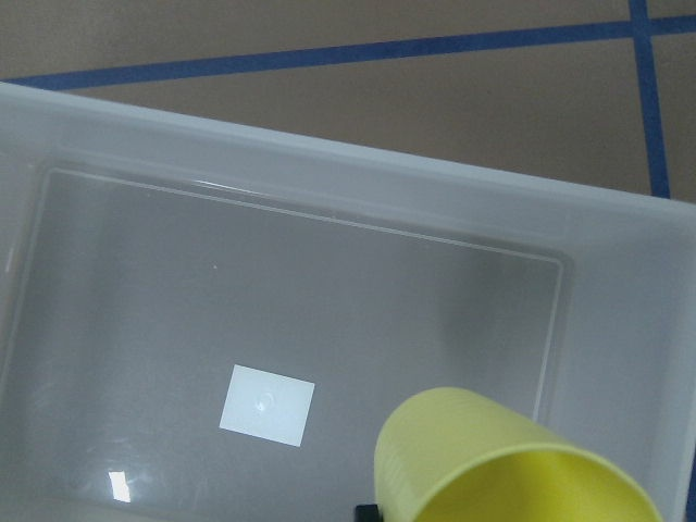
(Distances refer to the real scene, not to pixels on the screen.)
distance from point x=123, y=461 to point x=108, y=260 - 0.11 m
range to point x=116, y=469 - 0.27 m
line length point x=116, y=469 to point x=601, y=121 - 0.33 m
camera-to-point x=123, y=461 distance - 0.27 m
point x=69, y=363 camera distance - 0.28 m
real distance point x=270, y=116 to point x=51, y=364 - 0.18 m
